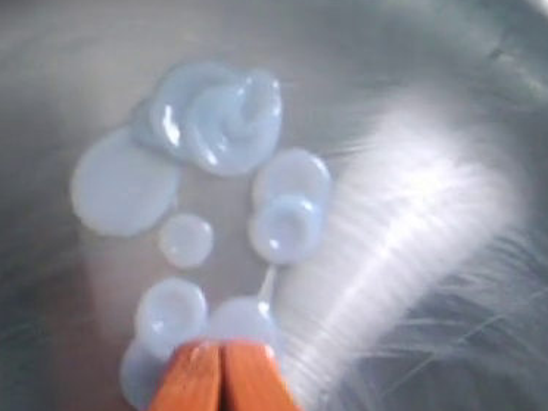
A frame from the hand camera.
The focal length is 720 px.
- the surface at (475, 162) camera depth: 14.5 cm.
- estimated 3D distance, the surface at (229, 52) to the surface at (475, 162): 5.4 cm.
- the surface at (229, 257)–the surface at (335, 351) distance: 2.8 cm.
